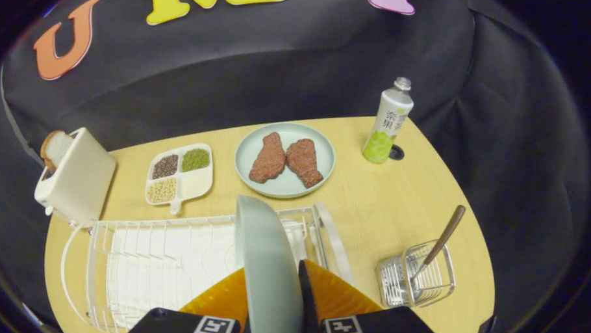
**Guess how far the dish rack near (152, 260) is from the lens. I need it in mm. Leave out the unit.**
270

**Going by depth from the camera, is the surface at (289, 117) the nearer one relative to the surface at (379, 302)? Return a boolean.**
false

**From the camera's point of view, how much farther is the surface at (164, 143) than the surface at (391, 108) (mm)? Leave out the unit.**
162

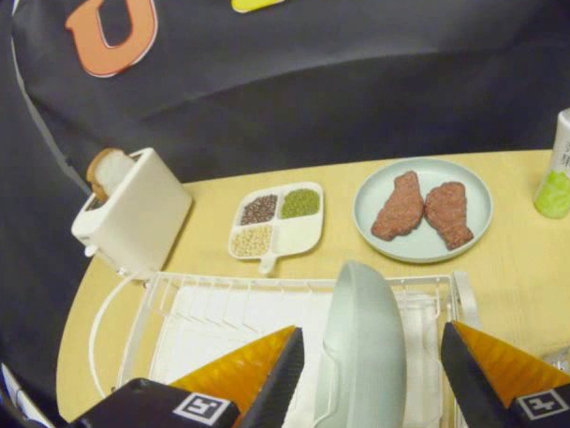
**Guess how far the green bottle near (568, 157) is from the lens. I need it in mm. Leave out the unit.**
239

**Going by depth from the camera, is the surface at (254, 376) the nearer one relative to the white toaster near (133, 213)? Return a boolean.**
true

**From the camera's point of view, how much farther is the surface at (138, 147) than the surface at (566, 42) (mm)? Leave out the unit.**
467

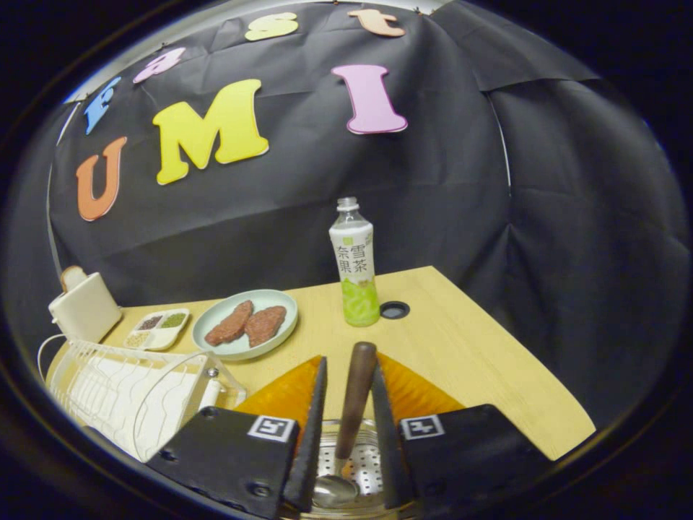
**Guess how far the wooden table near (480, 368) is from the lens. I need it in mm. Leave out the unit.**
226

**Going by depth from the camera, is the orange plate near (419, 397) the nearer one relative to the green tea bottle near (354, 267)? Return a boolean.**
true

**From the camera's point of view, how much farther is the small divided tray near (157, 328) than the spoon near (357, 390) (mm)? Leave out the unit.**
242

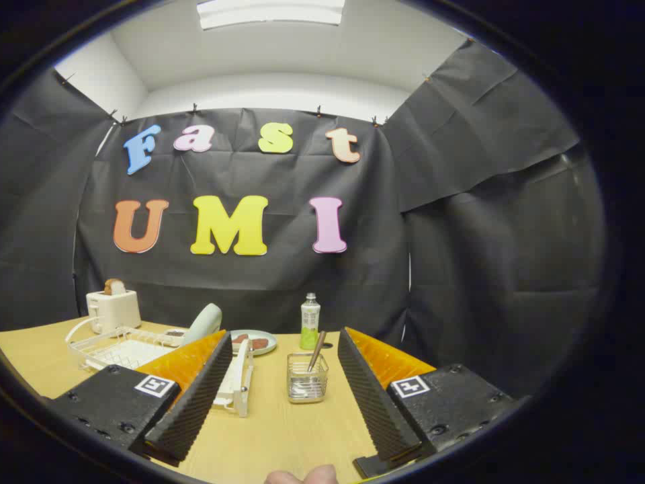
**Guess how far the spoon near (317, 351) is from the lens. I need it in mm. Leave out the unit.**
387

**Going by depth from the camera, is the surface at (284, 349) the nearer one relative to the surface at (191, 362)? Return a boolean.**
false

**From the camera's point of view, how much farther is the surface at (385, 280) than the surface at (396, 374) (mm)? Leave out the unit.**
971

